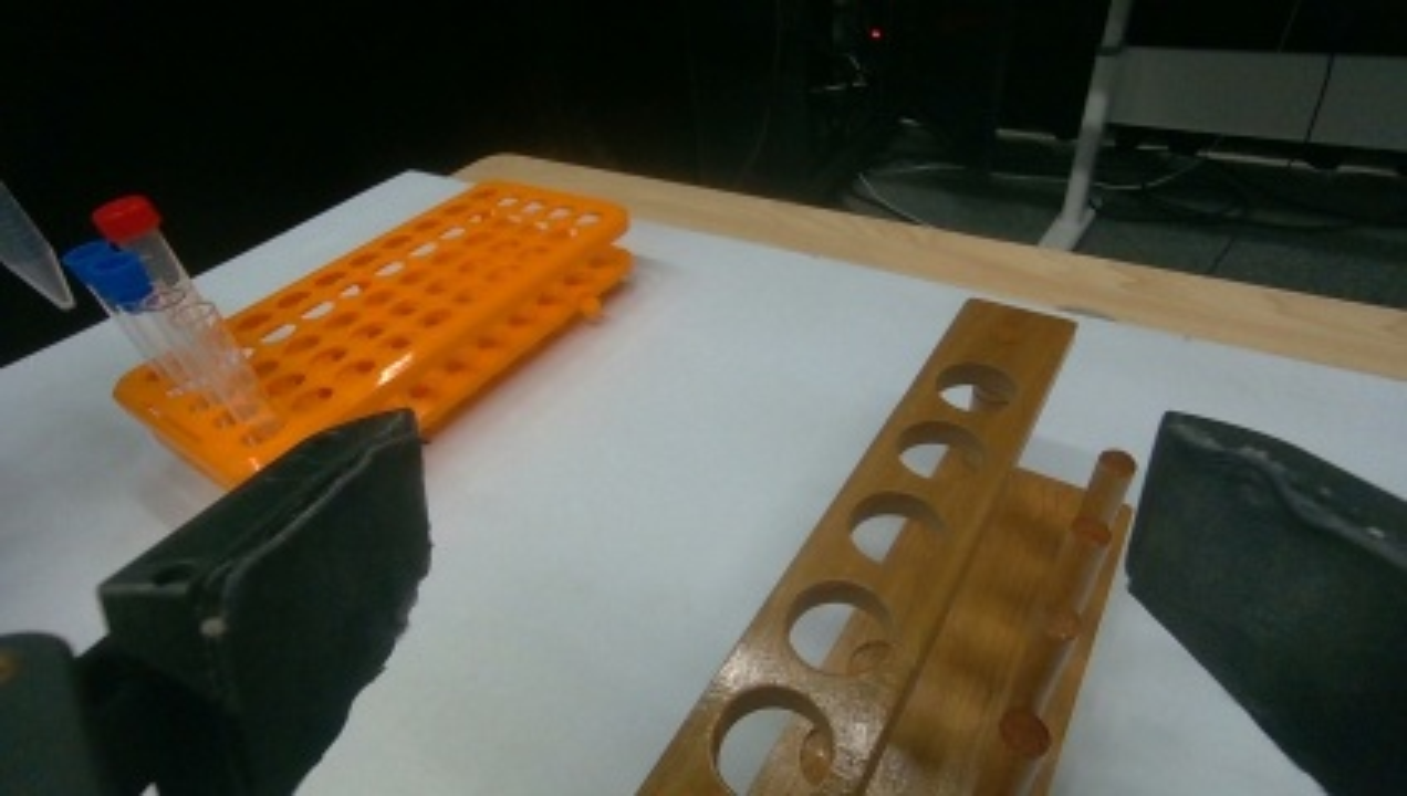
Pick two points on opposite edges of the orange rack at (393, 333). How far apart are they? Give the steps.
True size ≈ 23.8 cm
Opposite edges: (183, 454), (625, 218)
Size in pixels = sqrt((625 - 183)^2 + (454 - 218)^2) = 501 px
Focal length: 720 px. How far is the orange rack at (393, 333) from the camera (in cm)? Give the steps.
Distance = focal length * true size / size in pixels = 720 * 23.8 / 501 = 34.2 cm
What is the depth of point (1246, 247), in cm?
148.8
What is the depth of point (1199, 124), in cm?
138.8
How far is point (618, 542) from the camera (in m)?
0.29
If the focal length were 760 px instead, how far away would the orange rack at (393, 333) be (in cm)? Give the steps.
Distance = focal length * true size / size in pixels = 760 * 23.8 / 501 = 36.1 cm
